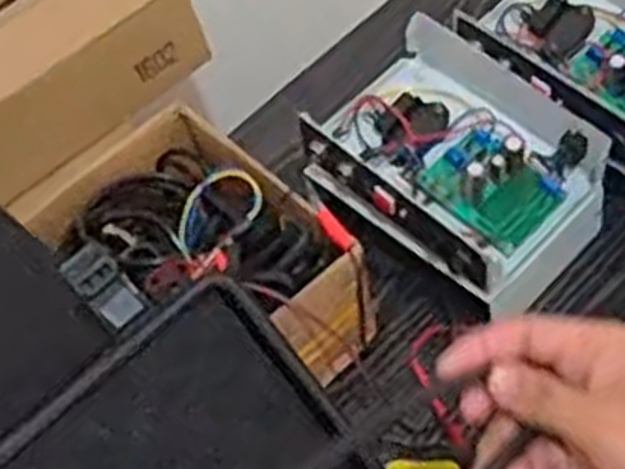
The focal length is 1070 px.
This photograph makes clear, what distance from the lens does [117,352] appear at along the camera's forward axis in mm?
604

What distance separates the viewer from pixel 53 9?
1137mm

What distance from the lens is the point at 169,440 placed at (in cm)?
60.9

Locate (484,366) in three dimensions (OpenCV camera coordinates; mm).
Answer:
(81, 62, 495)

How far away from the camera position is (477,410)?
49.4 cm

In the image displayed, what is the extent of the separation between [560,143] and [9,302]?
1.342ft

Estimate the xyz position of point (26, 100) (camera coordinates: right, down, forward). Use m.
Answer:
(-0.283, -0.134, 1.134)

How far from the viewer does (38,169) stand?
1.154m

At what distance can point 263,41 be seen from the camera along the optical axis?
7.165ft

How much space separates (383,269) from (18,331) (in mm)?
321

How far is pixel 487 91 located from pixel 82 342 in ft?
1.239

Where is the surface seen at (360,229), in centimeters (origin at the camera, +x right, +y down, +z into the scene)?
(4.2, -0.4, 91.1)

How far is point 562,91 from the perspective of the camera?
2.749 ft

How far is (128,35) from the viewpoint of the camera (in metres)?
1.149

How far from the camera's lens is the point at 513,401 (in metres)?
0.489

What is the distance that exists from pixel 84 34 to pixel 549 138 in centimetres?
52.5

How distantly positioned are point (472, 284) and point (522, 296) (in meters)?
0.069
